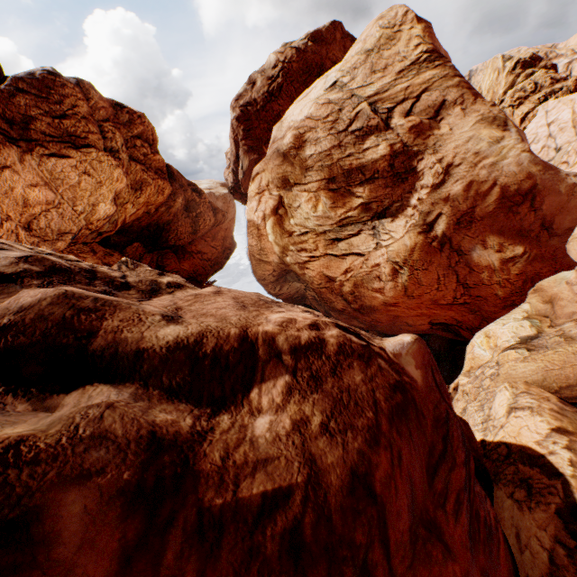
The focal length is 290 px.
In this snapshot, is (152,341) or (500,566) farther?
(500,566)

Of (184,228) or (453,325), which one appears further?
(184,228)

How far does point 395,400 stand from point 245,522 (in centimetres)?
338

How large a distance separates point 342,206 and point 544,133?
162 ft

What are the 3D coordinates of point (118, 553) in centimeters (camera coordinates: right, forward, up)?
(-179, 305, -279)

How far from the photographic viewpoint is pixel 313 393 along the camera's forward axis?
514 cm

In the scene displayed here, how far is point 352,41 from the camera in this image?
147ft

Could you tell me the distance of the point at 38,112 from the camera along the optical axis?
2203 centimetres

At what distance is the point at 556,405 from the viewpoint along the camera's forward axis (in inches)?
377

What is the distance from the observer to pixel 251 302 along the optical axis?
791 centimetres

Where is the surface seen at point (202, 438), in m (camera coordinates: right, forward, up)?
(-1.23, 4.12, -2.14)

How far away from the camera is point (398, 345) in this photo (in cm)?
710

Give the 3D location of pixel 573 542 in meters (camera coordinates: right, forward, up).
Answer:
(6.40, 6.47, -5.69)

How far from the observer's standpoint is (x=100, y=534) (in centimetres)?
303

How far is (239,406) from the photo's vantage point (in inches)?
190

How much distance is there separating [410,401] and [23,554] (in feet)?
19.5

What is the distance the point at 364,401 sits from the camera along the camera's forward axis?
5.29 m

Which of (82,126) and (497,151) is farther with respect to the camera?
(82,126)

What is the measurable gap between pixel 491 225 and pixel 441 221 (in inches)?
124

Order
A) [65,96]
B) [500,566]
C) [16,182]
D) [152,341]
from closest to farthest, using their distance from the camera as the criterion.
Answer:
[152,341] < [500,566] < [16,182] < [65,96]

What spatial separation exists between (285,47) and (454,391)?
52.6 m

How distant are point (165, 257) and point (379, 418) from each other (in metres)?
39.9

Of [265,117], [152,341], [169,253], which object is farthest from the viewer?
[265,117]
